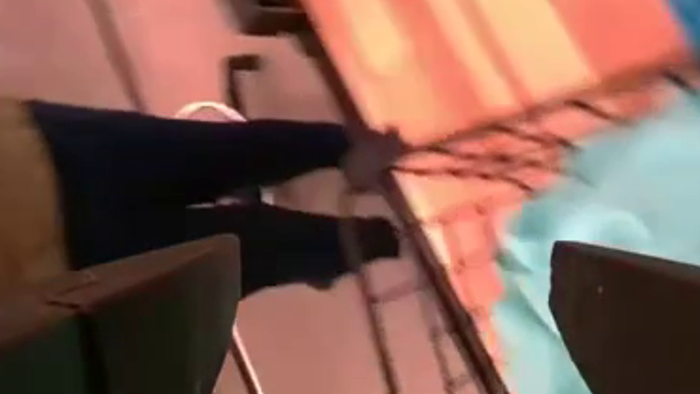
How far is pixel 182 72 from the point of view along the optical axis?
6.847 feet

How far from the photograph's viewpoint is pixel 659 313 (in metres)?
0.084

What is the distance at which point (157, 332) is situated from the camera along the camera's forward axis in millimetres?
77

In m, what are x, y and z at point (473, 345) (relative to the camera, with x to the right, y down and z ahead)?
(0.077, 0.092, 0.386)

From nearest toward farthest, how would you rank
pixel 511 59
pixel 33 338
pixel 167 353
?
pixel 33 338
pixel 167 353
pixel 511 59

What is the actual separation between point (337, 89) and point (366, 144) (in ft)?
0.156

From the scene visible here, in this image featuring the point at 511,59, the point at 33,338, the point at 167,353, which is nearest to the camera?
the point at 33,338

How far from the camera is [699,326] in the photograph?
77 mm

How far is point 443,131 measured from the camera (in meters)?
0.381

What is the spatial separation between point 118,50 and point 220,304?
2506 mm

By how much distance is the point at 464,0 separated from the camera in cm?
35.4

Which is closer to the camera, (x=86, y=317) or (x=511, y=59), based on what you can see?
(x=86, y=317)

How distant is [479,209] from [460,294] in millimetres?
57

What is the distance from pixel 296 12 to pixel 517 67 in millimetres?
168

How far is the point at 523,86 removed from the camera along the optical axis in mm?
339

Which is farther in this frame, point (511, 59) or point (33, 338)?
point (511, 59)

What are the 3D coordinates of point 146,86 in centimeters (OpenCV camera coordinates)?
(-76.3, -41.7, 225.8)

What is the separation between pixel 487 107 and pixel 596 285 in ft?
0.888

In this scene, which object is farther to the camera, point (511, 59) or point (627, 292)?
point (511, 59)

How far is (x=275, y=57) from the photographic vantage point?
177.1 cm

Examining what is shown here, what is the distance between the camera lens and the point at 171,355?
0.082 meters

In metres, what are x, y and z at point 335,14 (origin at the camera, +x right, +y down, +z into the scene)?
(-0.010, -0.128, 0.422)
